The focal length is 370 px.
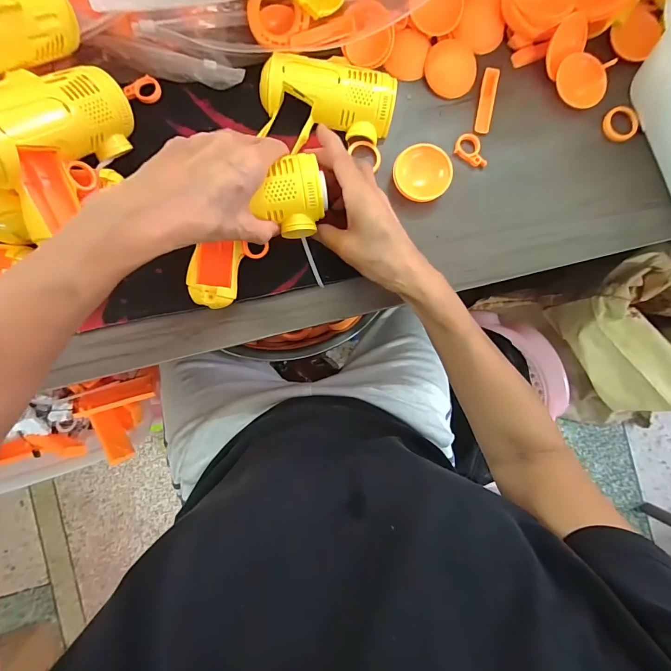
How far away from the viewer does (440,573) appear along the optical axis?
0.18 m

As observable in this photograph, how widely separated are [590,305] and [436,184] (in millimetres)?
434

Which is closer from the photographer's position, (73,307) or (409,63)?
(73,307)

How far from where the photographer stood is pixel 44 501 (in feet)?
3.21

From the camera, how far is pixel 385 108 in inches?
13.86

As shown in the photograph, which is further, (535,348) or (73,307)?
(535,348)

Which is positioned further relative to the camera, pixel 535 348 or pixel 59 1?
pixel 535 348

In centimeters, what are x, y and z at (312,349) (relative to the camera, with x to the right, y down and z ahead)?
(-3.5, 2.2, 56.5)

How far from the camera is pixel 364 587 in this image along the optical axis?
6.83 inches

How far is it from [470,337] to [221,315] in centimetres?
22.9

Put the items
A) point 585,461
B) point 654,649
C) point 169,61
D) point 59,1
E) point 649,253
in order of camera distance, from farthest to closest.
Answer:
point 585,461 → point 649,253 → point 169,61 → point 59,1 → point 654,649

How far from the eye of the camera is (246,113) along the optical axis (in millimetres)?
367

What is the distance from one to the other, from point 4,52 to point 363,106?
279 millimetres

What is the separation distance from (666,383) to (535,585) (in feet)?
2.21

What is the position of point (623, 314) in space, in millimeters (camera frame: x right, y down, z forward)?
(473, -34, 601)

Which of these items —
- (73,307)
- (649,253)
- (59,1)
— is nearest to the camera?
(73,307)

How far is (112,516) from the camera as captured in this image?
99.6 cm

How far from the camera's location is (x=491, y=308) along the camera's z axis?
0.91 m

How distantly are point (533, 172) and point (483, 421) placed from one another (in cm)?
25.8

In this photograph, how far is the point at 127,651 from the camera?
6.71 inches

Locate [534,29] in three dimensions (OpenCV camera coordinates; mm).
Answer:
(191, -295, 353)

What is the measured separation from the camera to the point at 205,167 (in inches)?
9.68

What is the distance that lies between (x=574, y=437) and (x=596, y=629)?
3.463 feet
